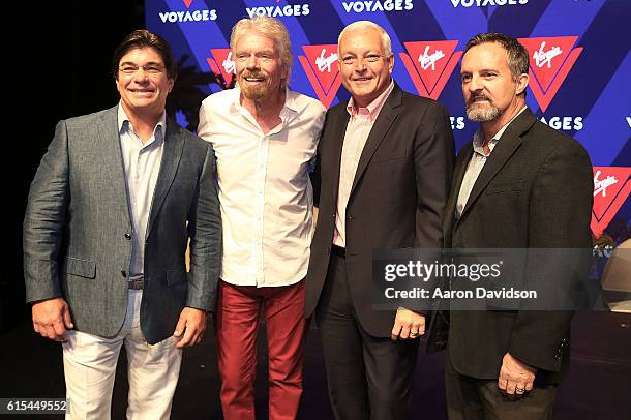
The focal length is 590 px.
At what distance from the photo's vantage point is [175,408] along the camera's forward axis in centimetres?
298

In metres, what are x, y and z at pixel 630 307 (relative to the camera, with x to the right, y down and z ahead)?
(2.40, 0.74, 4.46)

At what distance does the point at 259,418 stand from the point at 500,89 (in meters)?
1.95

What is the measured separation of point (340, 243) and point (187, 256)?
9.89 ft

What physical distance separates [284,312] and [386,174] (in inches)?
28.1

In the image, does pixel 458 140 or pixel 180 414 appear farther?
pixel 458 140

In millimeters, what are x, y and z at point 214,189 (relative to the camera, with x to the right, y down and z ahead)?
(-369, -74, 2144)

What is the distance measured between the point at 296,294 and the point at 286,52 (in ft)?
3.06

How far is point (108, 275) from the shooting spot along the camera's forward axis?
6.32ft

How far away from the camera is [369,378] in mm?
2118

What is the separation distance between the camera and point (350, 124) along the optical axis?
7.11 feet

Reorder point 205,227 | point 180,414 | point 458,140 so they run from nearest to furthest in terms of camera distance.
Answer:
point 205,227, point 180,414, point 458,140

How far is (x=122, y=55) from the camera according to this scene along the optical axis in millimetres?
1950

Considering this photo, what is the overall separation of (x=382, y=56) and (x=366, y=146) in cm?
33

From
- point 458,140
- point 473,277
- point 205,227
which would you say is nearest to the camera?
point 473,277

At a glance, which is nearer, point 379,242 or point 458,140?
point 379,242

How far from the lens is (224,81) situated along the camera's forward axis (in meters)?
5.02

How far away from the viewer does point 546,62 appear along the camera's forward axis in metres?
4.29

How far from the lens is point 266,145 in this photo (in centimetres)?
221

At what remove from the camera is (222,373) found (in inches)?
92.9

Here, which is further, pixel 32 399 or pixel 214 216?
pixel 32 399

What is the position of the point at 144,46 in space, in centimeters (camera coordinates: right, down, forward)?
(-57, -54, 195)

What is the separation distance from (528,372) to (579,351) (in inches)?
91.6
